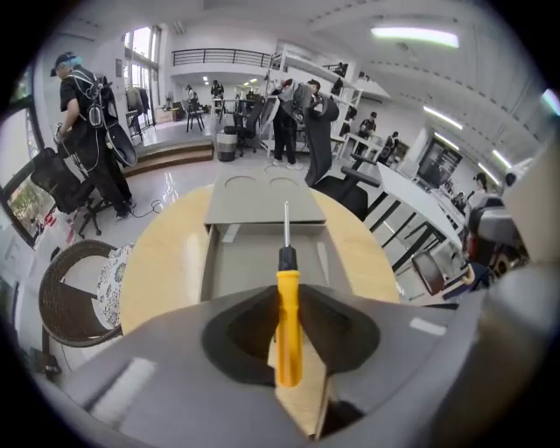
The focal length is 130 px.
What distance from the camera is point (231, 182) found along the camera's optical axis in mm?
303

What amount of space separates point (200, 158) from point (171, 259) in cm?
238.2

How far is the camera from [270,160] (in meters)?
2.304

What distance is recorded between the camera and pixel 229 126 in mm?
2096

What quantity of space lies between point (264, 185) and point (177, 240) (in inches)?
9.07

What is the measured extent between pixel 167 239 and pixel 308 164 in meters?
2.695

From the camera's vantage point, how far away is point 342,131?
116.13 inches

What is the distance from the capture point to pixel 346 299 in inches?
2.79

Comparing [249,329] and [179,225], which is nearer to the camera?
[249,329]

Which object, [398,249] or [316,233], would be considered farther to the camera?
[398,249]

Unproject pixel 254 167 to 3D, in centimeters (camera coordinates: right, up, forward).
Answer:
(-44.7, 88.4, 200.8)

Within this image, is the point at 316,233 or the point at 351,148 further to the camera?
the point at 351,148

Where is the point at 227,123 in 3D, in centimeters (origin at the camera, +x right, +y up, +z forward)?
(-142.8, 257.1, 281.9)

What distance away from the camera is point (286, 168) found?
7.228ft

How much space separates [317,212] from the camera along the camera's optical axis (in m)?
0.283

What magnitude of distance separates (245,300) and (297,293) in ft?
0.151

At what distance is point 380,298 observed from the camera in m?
0.219

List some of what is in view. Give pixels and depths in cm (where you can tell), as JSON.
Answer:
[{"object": "yellow handle", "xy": [288, 325], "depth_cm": 9.3}, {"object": "shaft", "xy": [286, 224]}, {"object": "box tray", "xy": [253, 266], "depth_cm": 22.5}]
